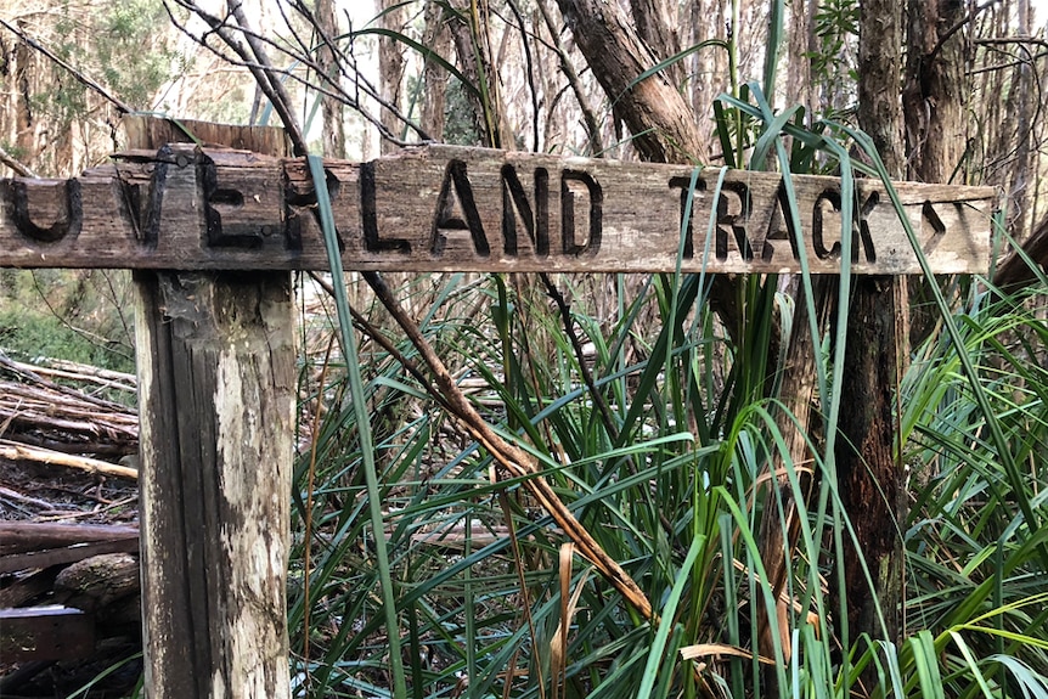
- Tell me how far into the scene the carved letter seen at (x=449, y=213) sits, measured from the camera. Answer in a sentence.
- The camera is 39.1 inches from the carved letter seen at (x=449, y=213).
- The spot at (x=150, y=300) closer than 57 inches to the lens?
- yes
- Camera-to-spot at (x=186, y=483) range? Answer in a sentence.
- The spot at (x=186, y=483) sits about 36.6 inches away.
